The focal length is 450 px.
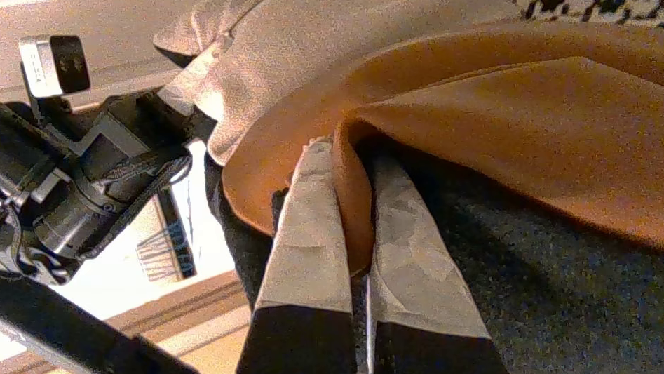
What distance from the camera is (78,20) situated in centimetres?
52.2

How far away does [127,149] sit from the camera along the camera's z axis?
0.323 meters

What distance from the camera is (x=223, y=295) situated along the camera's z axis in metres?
1.623

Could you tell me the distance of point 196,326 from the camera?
1558 millimetres

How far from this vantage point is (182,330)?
153.4 cm

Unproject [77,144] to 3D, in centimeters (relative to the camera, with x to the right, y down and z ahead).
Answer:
(-19.2, -3.2, 32.9)

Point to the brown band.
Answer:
(557, 123)

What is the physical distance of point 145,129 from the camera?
0.324 meters

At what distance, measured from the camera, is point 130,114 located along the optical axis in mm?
321

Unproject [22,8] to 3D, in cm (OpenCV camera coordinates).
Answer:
(-35.4, -20.4, 49.1)

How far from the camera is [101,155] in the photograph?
0.328m
